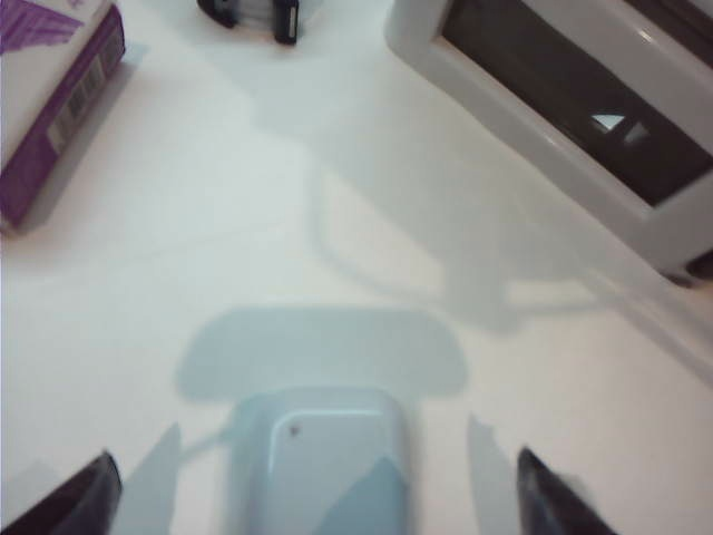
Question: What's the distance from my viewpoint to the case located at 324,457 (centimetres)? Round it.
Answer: 13 cm

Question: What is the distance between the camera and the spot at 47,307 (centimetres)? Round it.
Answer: 15 cm

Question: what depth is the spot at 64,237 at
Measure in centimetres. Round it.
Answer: 15 cm

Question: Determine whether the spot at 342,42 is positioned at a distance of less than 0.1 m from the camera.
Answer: Nope

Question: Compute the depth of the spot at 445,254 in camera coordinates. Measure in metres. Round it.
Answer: 0.18 m

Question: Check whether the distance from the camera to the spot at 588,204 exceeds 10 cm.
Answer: Yep

